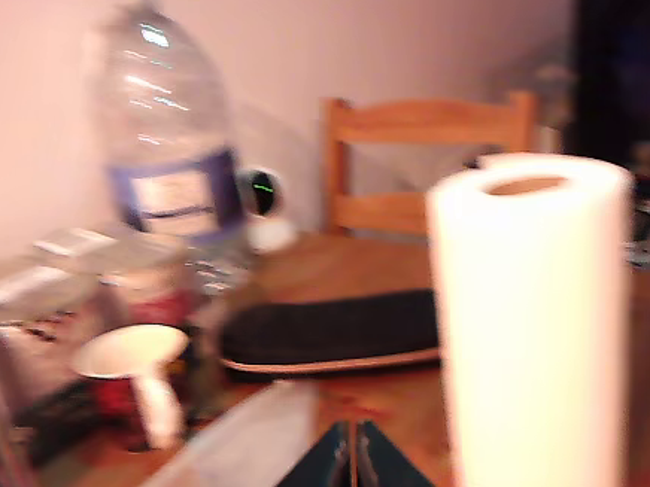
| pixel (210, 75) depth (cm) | 78.7 |
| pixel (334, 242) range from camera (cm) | 94.3 |
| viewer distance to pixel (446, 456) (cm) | 49.1 |
